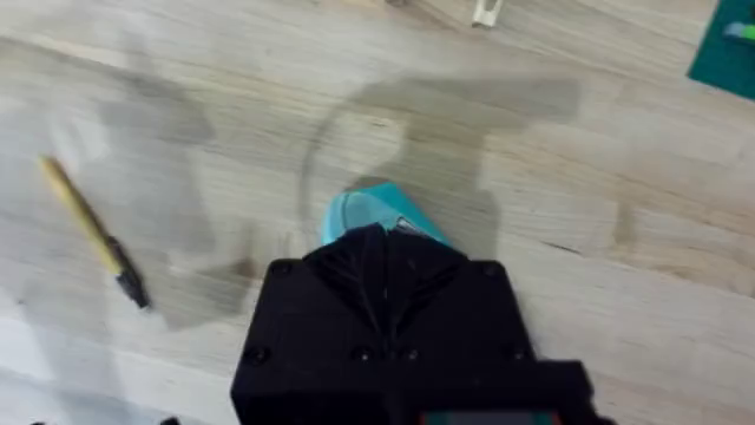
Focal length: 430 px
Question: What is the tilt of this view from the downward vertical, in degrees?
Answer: 9

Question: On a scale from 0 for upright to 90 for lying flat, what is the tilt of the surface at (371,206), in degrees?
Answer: 33

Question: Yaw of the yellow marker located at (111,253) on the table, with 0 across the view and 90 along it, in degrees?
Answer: 57

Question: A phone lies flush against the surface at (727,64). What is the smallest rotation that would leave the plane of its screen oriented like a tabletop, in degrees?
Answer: 2

